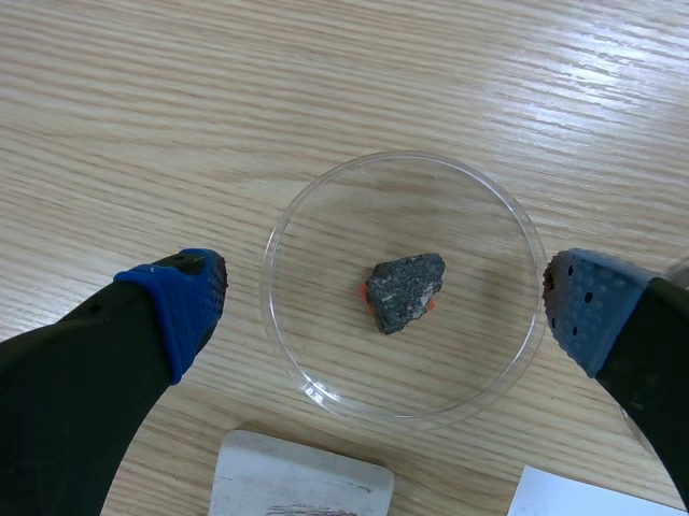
Tell me the width of the dark rough mineral at pixel (401, 285) in the real world. In centimeters, please.
Roughly 2.5 cm.
